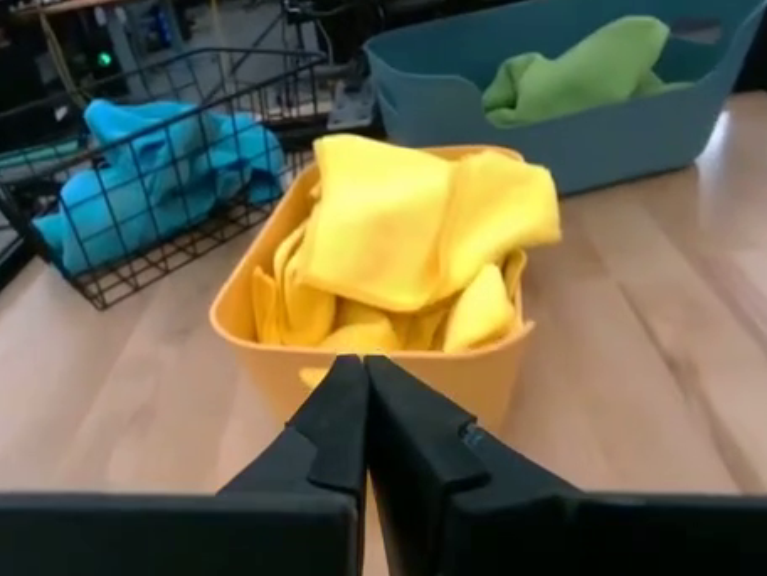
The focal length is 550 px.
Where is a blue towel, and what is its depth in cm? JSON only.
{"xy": [180, 169], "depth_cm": 42.9}
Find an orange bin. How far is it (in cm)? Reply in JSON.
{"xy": [471, 374], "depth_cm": 21.9}
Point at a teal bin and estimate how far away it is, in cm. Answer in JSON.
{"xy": [633, 138], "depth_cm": 40.7}
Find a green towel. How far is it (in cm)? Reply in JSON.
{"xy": [542, 88], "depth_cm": 42.0}
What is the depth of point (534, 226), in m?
0.29
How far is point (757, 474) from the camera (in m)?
0.23
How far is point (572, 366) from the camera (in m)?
0.30
